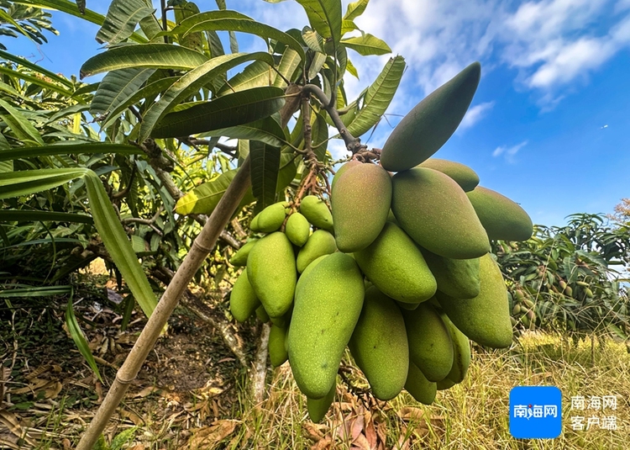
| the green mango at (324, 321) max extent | 5.3 in. |
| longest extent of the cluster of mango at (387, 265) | 13.5 in. |
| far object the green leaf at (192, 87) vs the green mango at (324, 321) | The green leaf. |
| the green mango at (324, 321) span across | 2.2 in. |
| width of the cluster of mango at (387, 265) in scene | 9.4 in. |
